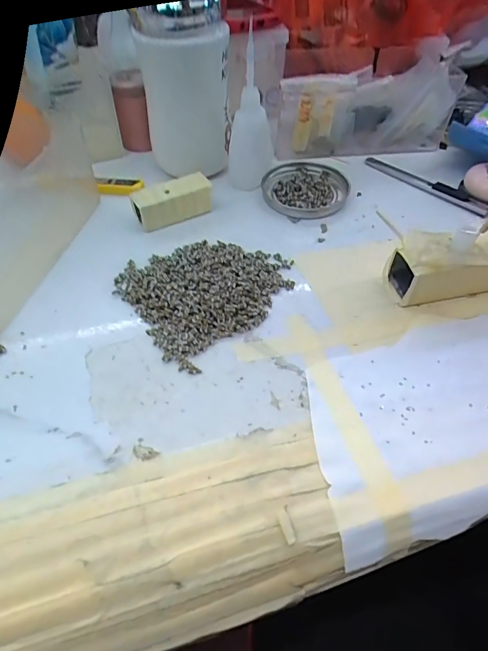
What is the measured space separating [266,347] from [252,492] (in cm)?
9.6

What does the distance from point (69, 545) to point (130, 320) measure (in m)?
0.141

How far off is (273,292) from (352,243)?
0.294 ft

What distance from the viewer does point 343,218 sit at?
357 millimetres

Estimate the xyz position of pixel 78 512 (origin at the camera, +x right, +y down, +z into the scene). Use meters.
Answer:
(-0.080, 0.091, 0.198)

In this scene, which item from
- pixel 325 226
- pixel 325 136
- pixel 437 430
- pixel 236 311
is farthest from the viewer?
pixel 325 136

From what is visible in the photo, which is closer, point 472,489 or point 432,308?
point 472,489

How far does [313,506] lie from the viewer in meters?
0.202

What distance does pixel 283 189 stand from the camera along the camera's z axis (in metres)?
0.378

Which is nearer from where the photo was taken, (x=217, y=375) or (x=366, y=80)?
(x=217, y=375)

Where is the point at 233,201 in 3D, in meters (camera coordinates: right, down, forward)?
(-0.010, -0.113, 0.373)

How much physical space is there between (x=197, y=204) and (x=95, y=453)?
21.8cm

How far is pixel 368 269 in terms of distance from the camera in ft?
1.045

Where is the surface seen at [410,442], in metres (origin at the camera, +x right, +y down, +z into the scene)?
(0.093, 0.065, 0.227)

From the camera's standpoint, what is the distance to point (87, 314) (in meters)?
0.286

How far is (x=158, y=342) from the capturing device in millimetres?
269

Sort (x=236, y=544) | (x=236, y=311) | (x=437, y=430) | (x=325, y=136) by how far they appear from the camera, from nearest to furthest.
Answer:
(x=236, y=544), (x=437, y=430), (x=236, y=311), (x=325, y=136)

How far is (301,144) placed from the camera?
1.364ft

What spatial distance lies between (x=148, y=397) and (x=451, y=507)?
17.4 cm

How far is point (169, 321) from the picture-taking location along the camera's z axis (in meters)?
0.278

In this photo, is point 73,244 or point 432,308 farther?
point 73,244

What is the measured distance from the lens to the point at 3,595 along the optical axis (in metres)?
0.177

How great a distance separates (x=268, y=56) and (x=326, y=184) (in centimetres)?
15.8
